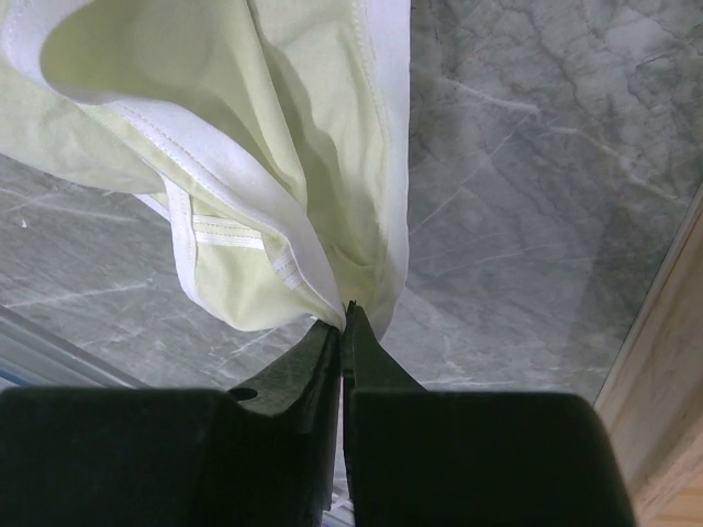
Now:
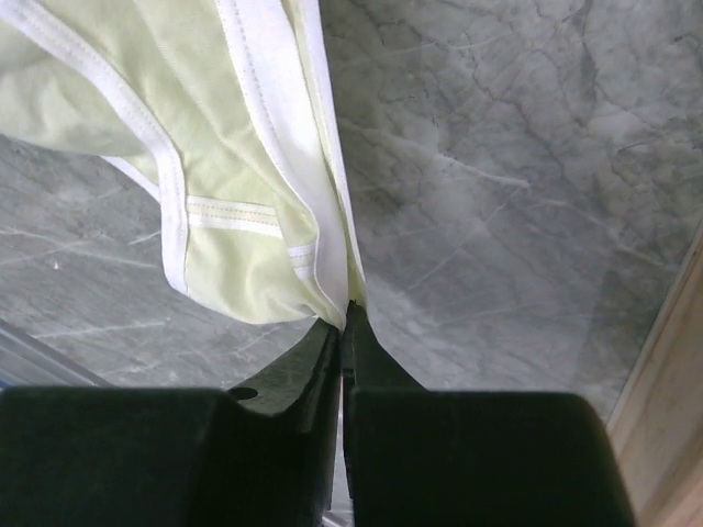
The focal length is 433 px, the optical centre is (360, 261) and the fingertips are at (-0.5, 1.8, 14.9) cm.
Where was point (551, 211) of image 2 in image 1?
[562, 140]
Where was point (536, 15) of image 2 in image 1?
out of view
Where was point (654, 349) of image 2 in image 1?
[662, 292]
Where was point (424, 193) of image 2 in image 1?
[425, 124]
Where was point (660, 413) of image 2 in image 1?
[669, 356]
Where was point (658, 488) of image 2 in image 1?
[654, 446]
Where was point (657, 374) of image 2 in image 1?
[665, 318]
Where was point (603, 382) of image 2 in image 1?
[606, 331]
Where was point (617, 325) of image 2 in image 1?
[625, 267]
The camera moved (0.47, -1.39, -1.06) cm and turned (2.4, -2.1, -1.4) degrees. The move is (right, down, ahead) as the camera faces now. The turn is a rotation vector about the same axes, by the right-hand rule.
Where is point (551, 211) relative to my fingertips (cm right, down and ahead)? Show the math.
Match in image 1: (562, 140)
Lens distortion: small
Without the rotation = (562, 140) rotated by (-2.4, 2.1, 1.4) degrees = (582, 163)
Disparity in y = 163 - 211 = -48 px
Pixels from centre = 163 - 261 = -98 px
Depth = (focal length · move down - pixels from centre · move ahead) / disparity = (433 · (-1.39) - (-98) · (-1.06)) / (-48) = (-601.87 - 103.88) / (-48) = -705.75 / (-48) = 14.7 cm
Right of the camera = (x - centre x) · depth / focal length = (551 - 360) · 14.7 / 433 = 6.5 cm
Down from the camera = (y - centre y) · depth / focal length = (211 - 261) · 14.7 / 433 = -1.7 cm
Offset = (right, down, depth) - fingertips = (6.5, -1.7, 14.7) - (-0.5, 1.8, 14.9) = (7.0, -3.5, -0.2) cm
Would the fingertips close on that exact spot? no
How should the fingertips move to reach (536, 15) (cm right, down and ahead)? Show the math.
Match in image 1: out of view, so can't triangulate
Depth by eye ≈ 10.8 cm
Right of the camera = (x - centre x) · depth / focal length = (536 - 360) · 10.8 / 433 = 4.4 cm
Down from the camera = (y - centre y) · depth / focal length = (15 - 261) · 10.8 / 433 = -6.1 cm
Offset = (right, down, depth) - fingertips = (4.4, -6.1, 10.8) - (-0.5, 1.8, 14.9) = (4.9, -7.9, -4.1) cm
Would the fingertips close on that exact spot? no
